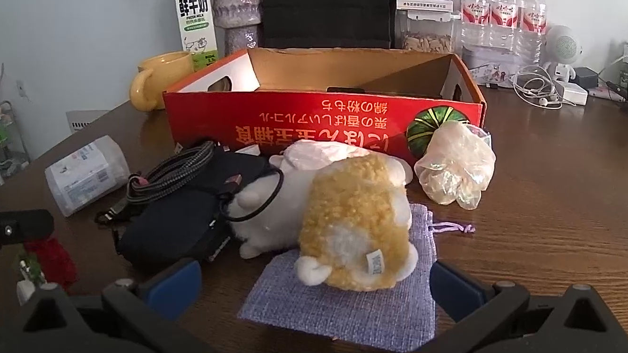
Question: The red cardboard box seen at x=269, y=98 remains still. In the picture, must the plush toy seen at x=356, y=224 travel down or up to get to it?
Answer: up

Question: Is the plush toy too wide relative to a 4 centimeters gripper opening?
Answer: yes

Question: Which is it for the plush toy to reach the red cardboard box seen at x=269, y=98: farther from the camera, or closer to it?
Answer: farther

